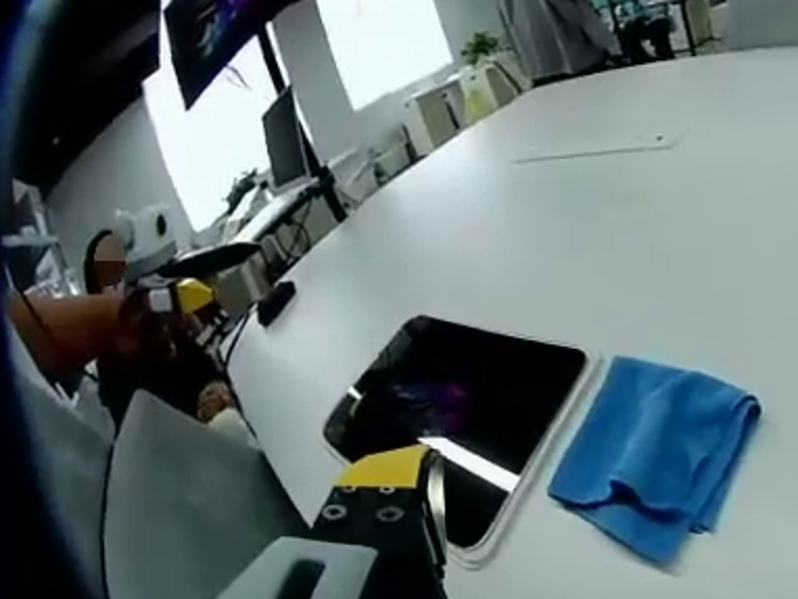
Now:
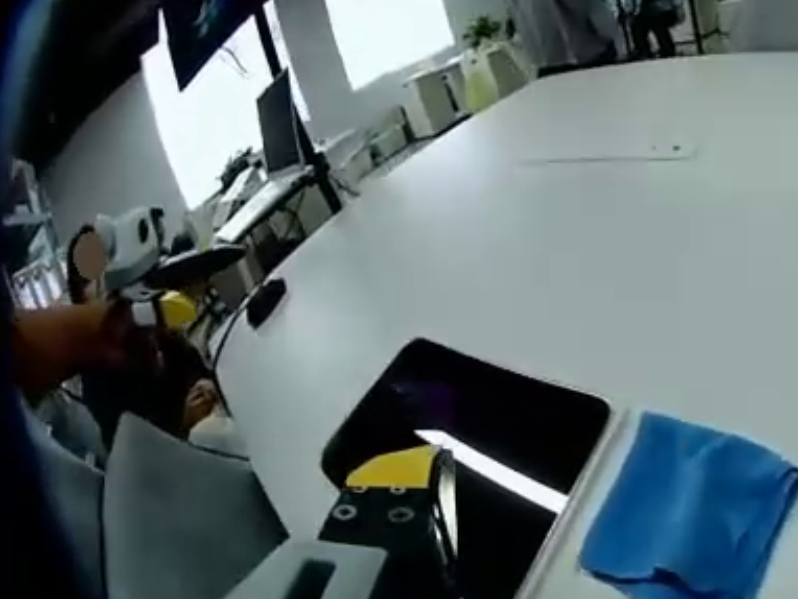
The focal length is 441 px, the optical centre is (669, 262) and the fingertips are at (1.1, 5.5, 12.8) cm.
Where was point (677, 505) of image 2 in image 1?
[640, 433]
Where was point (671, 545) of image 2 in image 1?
[632, 469]
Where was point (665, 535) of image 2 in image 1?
[627, 460]
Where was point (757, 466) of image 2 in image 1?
[715, 397]
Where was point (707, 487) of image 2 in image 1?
[668, 417]
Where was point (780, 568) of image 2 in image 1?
[740, 494]
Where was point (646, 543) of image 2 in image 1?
[609, 469]
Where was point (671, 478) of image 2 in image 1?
[635, 411]
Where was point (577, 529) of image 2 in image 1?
[550, 462]
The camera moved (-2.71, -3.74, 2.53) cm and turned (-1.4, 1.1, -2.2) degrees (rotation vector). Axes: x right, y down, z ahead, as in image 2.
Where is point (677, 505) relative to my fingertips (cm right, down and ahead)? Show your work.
Same point in image 1: (640, 433)
Lens distortion: too large to triangulate
Depth by eye ~ 19.7 cm
Right of the camera ~ 0.4 cm
Down from the camera ~ 12.2 cm
Offset = (right, down, depth) - fingertips = (0.4, 12.2, 19.7) - (1.1, 5.5, 12.8) = (-0.7, 6.7, 6.9) cm
Is that point where the fingertips would close? no
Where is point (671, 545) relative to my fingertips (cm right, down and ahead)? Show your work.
Same point in image 1: (632, 469)
Lens distortion: too large to triangulate
Depth by eye ~ 17.3 cm
Right of the camera ~ 0.1 cm
Down from the camera ~ 13.1 cm
Offset = (right, down, depth) - fingertips = (0.1, 13.1, 17.3) - (1.1, 5.5, 12.8) = (-1.0, 7.6, 4.5) cm
Is that point where the fingertips would close? no
